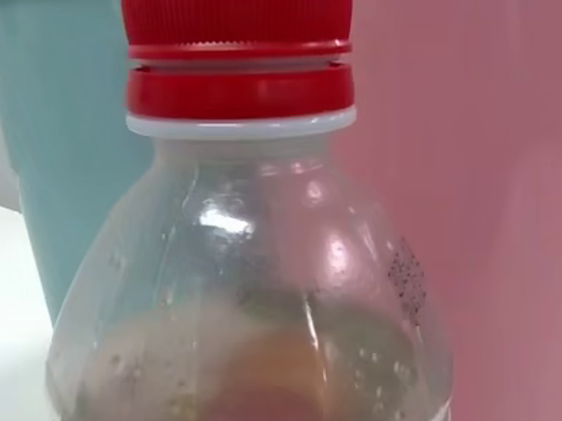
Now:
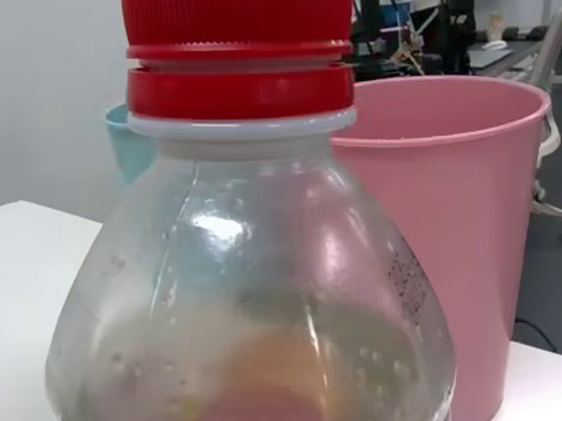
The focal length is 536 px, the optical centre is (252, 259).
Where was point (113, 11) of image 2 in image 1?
hidden
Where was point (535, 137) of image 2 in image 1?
out of view
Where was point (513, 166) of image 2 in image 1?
out of view
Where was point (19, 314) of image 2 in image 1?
out of view
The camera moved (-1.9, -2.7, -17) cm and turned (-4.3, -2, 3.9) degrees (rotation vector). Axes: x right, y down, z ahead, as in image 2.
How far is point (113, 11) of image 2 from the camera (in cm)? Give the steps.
In image 1: hidden, so can't triangulate
Depth ≈ 158.3 cm
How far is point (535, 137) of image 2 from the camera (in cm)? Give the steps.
In image 1: out of view, so can't triangulate
Depth ≈ 28.5 cm
